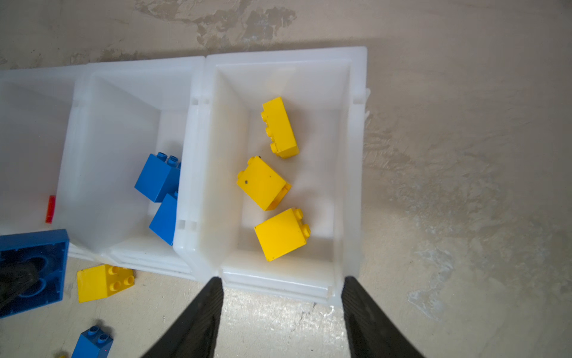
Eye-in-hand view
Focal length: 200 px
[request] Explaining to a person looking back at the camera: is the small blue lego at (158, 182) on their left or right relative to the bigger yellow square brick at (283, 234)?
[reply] Right
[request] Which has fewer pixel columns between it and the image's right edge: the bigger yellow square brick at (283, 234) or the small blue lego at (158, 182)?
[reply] The bigger yellow square brick
